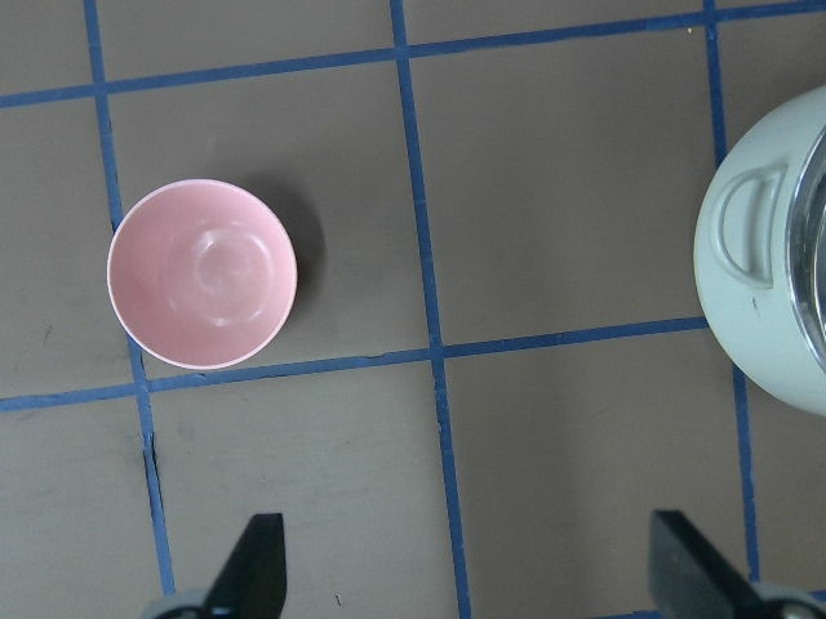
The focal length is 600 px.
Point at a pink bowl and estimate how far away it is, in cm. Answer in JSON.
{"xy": [201, 274], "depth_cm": 47.0}
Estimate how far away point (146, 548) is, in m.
0.49
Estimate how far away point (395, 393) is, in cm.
48.2
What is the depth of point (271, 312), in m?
0.45
